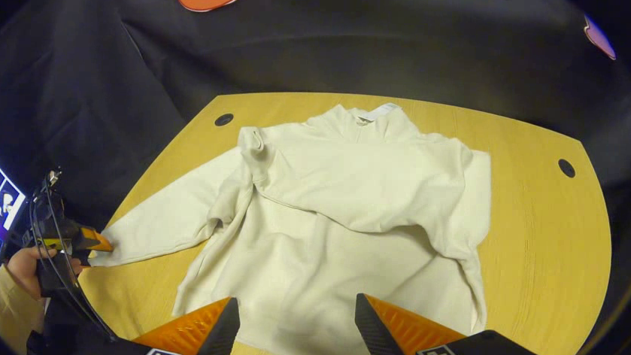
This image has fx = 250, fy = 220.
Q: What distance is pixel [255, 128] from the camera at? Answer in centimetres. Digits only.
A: 49
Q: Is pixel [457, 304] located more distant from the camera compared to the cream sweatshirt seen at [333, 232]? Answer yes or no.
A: No
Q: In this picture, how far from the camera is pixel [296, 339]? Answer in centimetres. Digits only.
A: 22
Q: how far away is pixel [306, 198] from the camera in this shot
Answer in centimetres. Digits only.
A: 37
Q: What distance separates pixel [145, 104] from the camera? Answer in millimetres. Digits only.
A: 716
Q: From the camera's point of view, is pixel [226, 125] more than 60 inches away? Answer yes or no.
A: No
